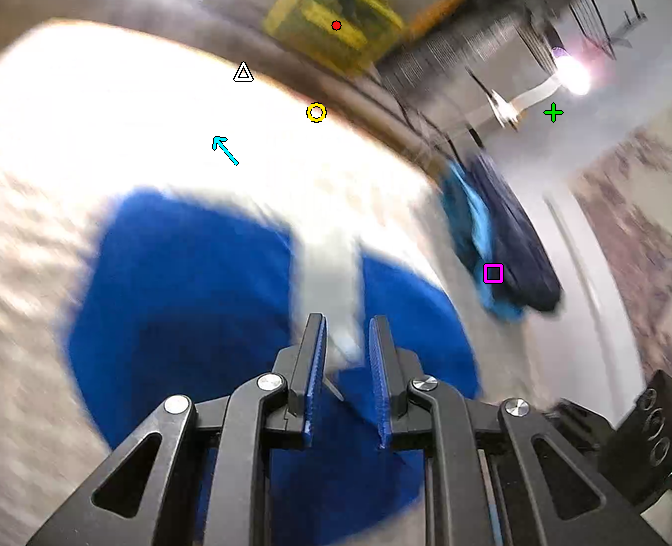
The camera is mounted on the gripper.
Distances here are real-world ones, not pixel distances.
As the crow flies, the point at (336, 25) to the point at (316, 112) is 514 mm.
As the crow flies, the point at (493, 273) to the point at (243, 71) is 529 mm.
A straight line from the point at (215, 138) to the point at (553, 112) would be 1751 mm long.
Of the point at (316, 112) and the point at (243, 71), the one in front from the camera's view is the point at (243, 71).
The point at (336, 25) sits 661 mm from the camera.
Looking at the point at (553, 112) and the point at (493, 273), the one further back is the point at (553, 112).
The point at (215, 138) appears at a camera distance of 280 mm.
